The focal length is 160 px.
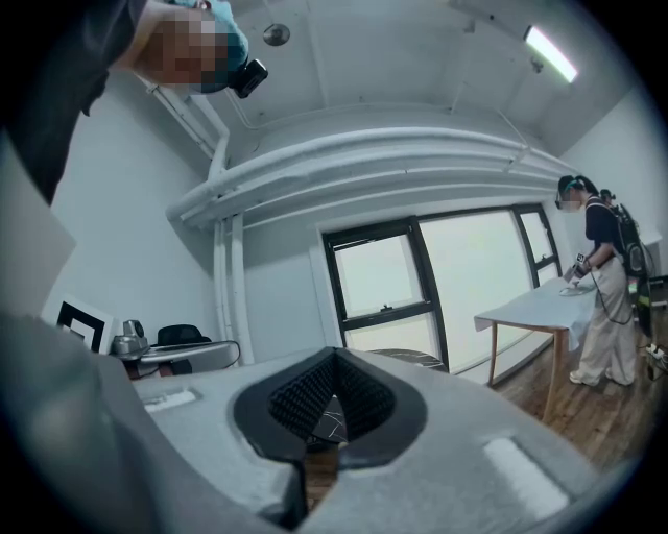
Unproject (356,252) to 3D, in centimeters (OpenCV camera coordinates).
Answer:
(20.2, -15.0, 154.4)

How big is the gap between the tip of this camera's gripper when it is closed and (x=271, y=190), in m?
1.16

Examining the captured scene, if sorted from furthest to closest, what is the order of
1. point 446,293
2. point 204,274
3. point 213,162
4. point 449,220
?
point 449,220, point 446,293, point 204,274, point 213,162

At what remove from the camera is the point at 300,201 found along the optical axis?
4.295 ft

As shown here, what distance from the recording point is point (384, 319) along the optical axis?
1363mm

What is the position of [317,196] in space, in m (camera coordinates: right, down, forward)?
(-0.158, -0.622, 1.299)

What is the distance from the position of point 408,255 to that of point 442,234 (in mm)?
470

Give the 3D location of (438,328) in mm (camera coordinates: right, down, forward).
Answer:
(945, 551, 1253)

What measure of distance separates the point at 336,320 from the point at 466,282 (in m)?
1.38

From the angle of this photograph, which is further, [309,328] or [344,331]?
[344,331]

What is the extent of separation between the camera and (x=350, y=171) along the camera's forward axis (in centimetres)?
99.7

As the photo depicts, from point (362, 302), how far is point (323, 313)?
49.1 centimetres

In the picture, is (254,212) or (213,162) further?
(254,212)

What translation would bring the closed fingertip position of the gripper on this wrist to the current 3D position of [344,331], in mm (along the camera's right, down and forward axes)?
(88, 518, 1264)

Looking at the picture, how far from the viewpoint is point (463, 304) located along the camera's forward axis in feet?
4.40

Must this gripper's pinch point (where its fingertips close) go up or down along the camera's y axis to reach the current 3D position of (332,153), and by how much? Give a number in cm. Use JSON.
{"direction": "up", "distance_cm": 74.7}

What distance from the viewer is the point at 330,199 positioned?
1.30 meters

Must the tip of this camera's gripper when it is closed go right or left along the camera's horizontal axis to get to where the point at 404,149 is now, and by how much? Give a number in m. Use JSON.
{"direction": "right", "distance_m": 0.494}

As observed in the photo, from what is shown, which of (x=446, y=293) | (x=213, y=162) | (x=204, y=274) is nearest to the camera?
(x=213, y=162)

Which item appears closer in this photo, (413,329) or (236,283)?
(236,283)

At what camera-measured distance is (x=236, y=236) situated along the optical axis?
3.638ft

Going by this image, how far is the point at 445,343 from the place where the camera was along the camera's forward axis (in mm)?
1221

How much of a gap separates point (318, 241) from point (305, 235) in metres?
0.13

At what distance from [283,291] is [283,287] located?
3.3cm

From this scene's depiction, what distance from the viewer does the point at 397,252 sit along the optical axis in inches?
59.28

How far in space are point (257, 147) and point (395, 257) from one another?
1.89 m

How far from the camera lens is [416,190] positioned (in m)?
1.25
